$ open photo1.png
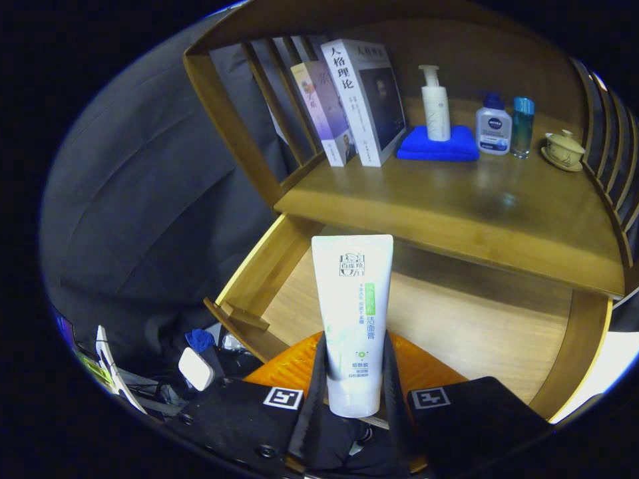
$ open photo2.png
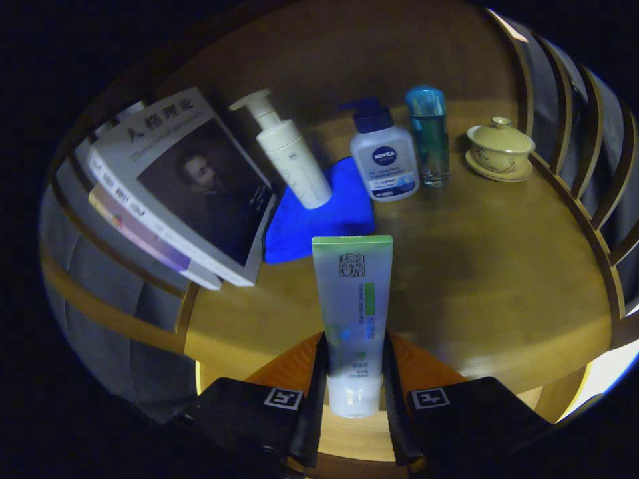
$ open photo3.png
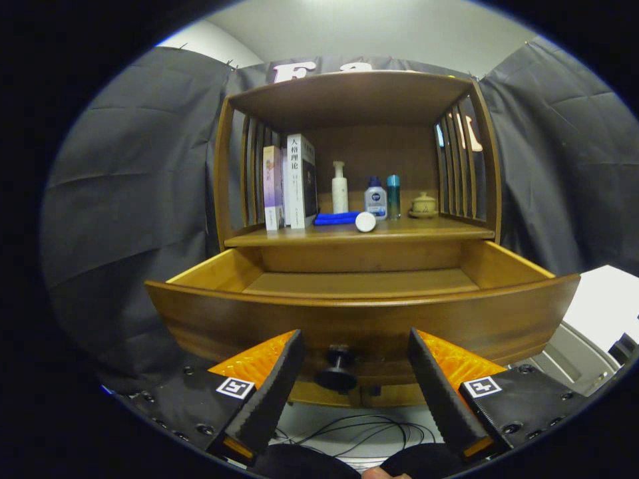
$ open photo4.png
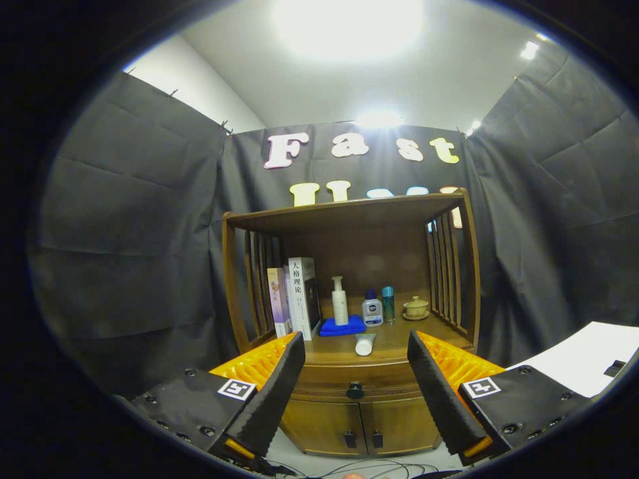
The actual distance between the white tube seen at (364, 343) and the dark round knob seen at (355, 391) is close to 13.3 cm.
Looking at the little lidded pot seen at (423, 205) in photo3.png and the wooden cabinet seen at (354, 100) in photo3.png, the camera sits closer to the wooden cabinet.
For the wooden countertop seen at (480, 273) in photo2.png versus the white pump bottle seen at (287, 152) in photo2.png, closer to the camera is the wooden countertop.
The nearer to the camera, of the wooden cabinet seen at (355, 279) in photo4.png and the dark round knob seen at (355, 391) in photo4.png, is the dark round knob.
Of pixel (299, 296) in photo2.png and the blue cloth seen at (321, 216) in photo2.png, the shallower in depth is pixel (299, 296) in photo2.png.
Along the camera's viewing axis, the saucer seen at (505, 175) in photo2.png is 17.7 cm out.
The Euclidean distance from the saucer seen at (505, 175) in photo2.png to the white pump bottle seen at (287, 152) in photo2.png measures 25.1 cm.
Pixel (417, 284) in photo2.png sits 17.4 cm from the camera.
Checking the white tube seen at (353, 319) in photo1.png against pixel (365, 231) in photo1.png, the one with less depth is the white tube seen at (353, 319) in photo1.png.
